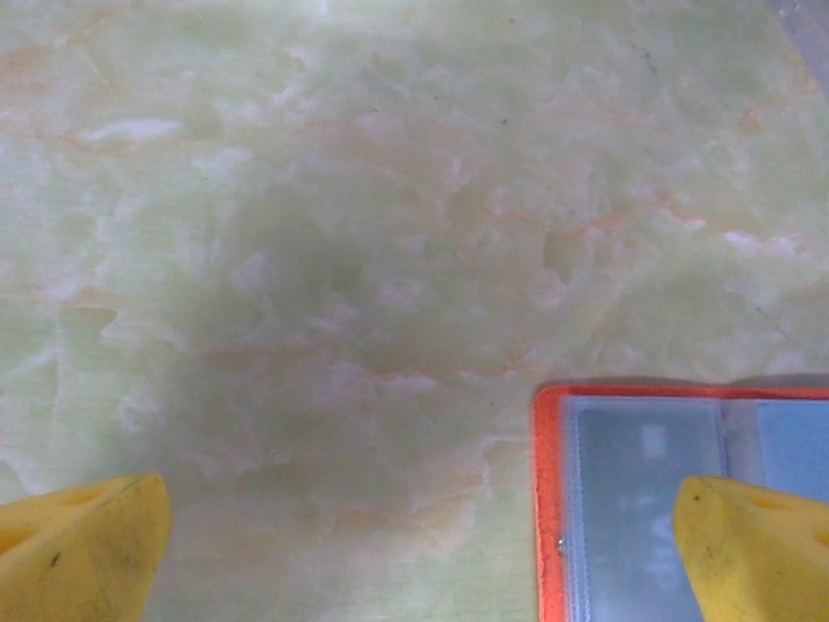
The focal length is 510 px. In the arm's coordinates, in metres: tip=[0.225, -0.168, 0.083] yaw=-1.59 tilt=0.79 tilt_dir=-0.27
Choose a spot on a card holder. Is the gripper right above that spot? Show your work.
Card holder: pixel (635, 493)
Spot straight below the gripper: (367, 456)
Gap right in the picture ≈ 0.087 m
Gap up in the picture ≈ -0.011 m
Picture right, in the arm's axes = (cos(yaw), sin(yaw)) = (cos(-1.59), sin(-1.59)) = (-0.019, -1.000)
Picture up, in the arm's axes = (-sin(yaw), cos(yaw)) = (1.000, -0.019)
Move = gap right · picture right + gap up · picture up = 0.087 · (-0.019, -1.000) + (-0.011) · (1.000, -0.019) = (-0.013, -0.087) m
Target = tip + move = (0.225, -0.168) + (-0.013, -0.087) = (0.212, -0.255) m
Length of the move = √((-0.013)² + (-0.087)²) = 0.088 m
Lined up (within 0.02 m)? 0.088 ≥ 0.02, so no
